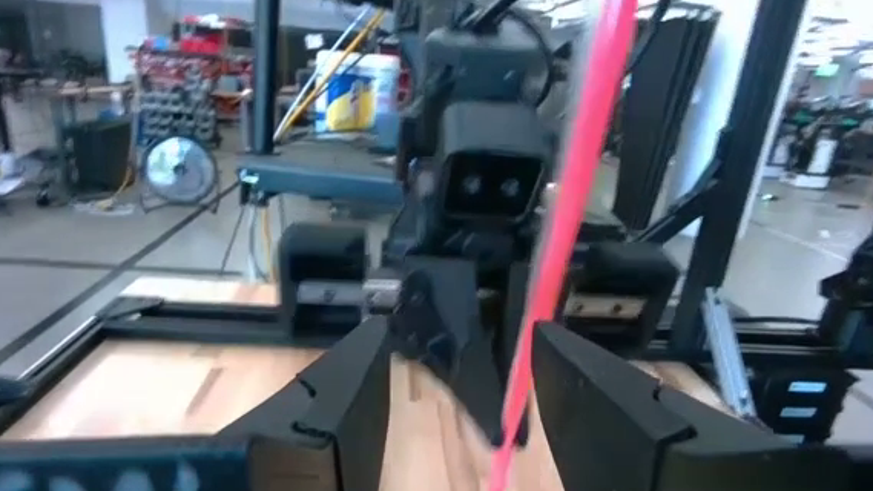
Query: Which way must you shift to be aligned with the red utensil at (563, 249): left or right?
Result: Hmm, right.
